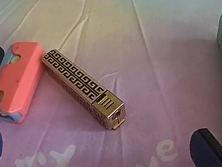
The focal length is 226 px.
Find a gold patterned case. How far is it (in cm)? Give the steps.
Location: (83, 88)
Endpoints: (75, 98), (92, 78)
Size in pixels = √((92 − 75)² + (98 − 78)²) = 26 px
Actual size ≈ 1.9 cm
Distance = focal length × actual size / size in pixels = 226 × 1.9 / 26 = 16.5 cm
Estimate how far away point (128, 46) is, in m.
0.196
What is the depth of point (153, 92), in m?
0.161
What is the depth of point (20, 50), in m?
0.189
